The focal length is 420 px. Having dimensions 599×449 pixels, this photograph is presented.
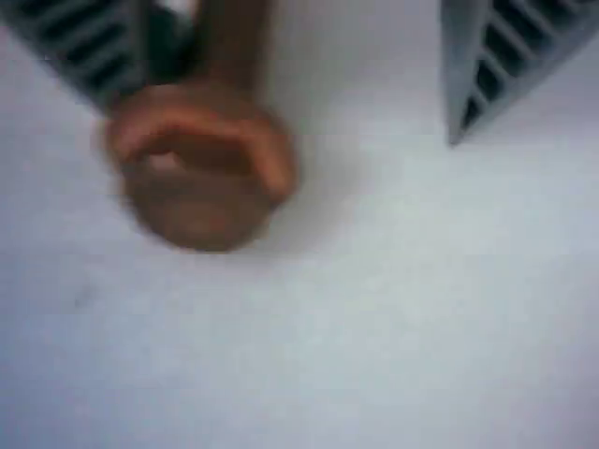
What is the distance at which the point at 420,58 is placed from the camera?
104 mm

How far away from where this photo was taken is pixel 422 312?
0.143 m

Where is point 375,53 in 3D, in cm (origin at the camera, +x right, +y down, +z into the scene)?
(2.0, -3.9, 10.1)

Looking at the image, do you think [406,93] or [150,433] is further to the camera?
[150,433]

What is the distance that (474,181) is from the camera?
12.2 centimetres

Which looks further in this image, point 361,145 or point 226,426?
point 226,426

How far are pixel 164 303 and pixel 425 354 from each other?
0.093 metres

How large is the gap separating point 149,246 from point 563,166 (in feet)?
0.395

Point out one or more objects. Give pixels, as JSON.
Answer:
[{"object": "copper bolt", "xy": [201, 168]}]

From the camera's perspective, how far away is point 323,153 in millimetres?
111

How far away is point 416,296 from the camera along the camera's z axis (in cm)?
13.9

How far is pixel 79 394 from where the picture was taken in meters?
0.137

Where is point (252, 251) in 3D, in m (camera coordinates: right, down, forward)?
(-0.011, 0.009, 0.123)

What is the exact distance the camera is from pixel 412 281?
136 millimetres

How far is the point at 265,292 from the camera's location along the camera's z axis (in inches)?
5.13

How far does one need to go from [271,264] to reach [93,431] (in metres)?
0.088

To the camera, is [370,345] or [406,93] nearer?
[406,93]

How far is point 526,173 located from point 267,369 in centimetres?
10.2
